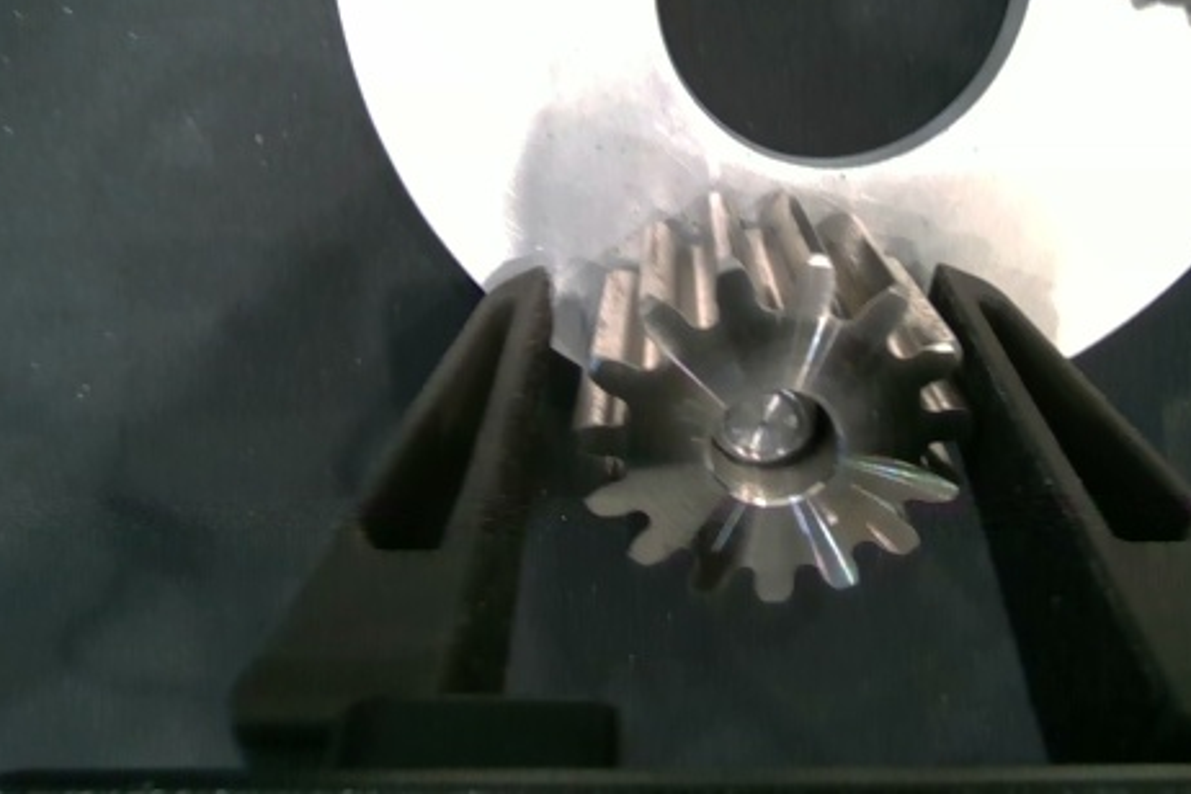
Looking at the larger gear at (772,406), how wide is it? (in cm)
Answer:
About 4.5 centimetres, judging by the image.
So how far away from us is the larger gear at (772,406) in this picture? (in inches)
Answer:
That's 4.2 inches.
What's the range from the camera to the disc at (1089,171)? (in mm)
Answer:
120 millimetres from the camera.
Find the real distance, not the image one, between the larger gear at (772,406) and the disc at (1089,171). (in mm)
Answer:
Approximately 60 millimetres.
